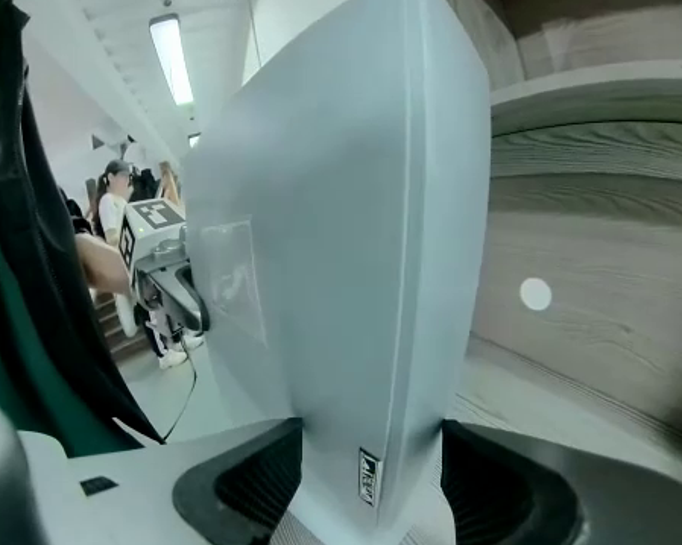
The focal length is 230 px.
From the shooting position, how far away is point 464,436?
5.8 cm

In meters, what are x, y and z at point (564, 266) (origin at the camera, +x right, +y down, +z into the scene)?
(0.281, -0.019, 0.218)

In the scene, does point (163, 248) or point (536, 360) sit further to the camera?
point (536, 360)

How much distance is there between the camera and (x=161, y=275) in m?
0.21

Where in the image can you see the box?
[350,272]

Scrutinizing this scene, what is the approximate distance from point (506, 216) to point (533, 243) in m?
0.06

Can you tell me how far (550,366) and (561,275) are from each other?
14.6 centimetres

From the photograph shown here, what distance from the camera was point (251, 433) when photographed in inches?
2.58

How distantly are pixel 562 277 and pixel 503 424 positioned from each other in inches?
8.13

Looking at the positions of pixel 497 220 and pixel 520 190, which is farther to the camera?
pixel 497 220

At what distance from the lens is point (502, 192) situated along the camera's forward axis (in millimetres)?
277

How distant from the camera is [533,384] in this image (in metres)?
0.24

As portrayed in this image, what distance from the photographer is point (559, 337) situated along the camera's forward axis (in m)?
0.23

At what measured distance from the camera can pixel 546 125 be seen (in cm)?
18.0

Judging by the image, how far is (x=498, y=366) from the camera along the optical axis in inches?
11.59

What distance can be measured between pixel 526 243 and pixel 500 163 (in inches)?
4.52

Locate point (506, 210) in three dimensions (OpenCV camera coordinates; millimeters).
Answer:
(230, -96, 278)

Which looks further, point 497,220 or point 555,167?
point 497,220
